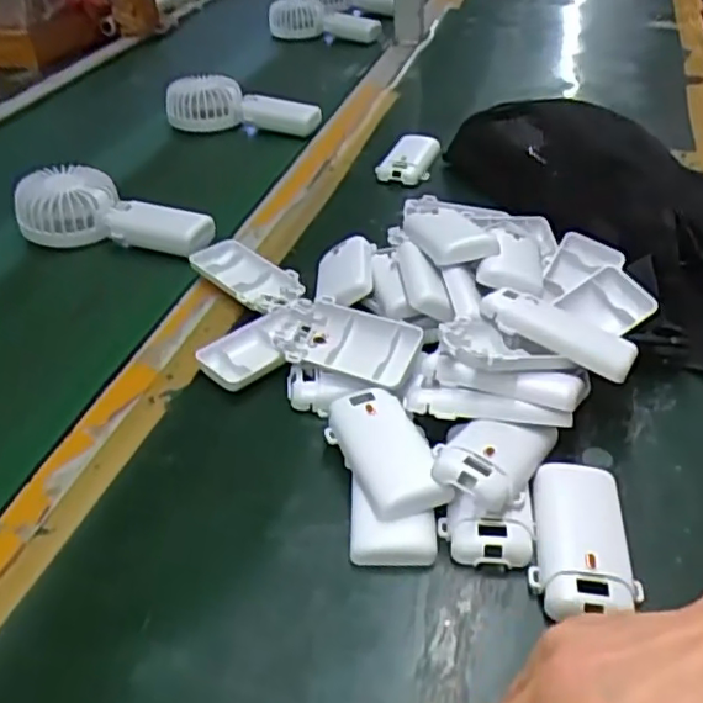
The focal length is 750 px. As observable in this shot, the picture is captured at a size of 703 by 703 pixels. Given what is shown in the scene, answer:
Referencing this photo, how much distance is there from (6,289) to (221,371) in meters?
0.299

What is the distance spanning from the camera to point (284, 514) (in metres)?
0.402

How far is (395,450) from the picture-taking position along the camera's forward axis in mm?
404

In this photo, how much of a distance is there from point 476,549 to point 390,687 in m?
0.079

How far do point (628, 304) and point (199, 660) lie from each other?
332 millimetres

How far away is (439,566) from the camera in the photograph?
0.374m

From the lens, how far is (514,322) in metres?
0.441

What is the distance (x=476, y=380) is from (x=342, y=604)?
148 mm

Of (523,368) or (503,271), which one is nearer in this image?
(523,368)

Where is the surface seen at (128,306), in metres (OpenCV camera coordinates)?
(-0.192, -0.039, 0.644)

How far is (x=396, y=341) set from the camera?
465mm

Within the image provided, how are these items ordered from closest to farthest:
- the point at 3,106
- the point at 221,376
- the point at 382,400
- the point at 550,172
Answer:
the point at 382,400
the point at 221,376
the point at 550,172
the point at 3,106

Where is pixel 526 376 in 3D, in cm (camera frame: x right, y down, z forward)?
(9.9, 1.4, 42.4)

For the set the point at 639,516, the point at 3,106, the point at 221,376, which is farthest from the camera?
the point at 3,106

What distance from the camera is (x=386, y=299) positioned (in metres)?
0.515

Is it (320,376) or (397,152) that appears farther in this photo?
(397,152)

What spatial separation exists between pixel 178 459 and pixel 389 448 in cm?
12.5

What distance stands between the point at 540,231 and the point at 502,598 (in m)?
0.334

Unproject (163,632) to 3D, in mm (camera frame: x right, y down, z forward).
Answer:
(-87, 130, 347)

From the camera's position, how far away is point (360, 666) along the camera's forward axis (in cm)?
33.3

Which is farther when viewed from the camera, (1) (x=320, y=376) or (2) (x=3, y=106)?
(2) (x=3, y=106)

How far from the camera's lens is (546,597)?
13.67 inches

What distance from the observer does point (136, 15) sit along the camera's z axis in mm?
1274
